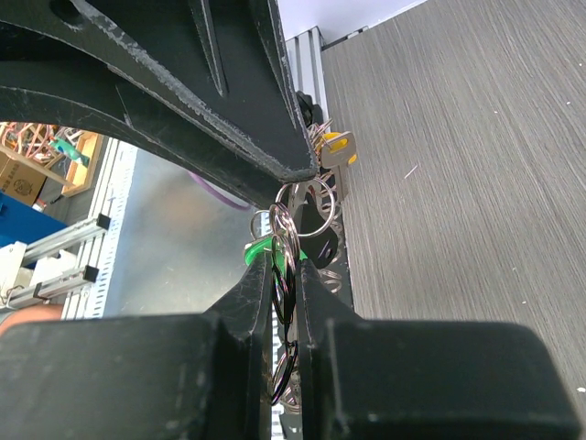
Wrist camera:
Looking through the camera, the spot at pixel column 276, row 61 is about 11.9cm away.
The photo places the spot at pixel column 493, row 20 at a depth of 50.3cm.
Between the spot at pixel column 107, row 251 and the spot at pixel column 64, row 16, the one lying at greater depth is the spot at pixel column 107, row 251.
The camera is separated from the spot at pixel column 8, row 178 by 263.9cm.
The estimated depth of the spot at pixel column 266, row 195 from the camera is 13.6cm.
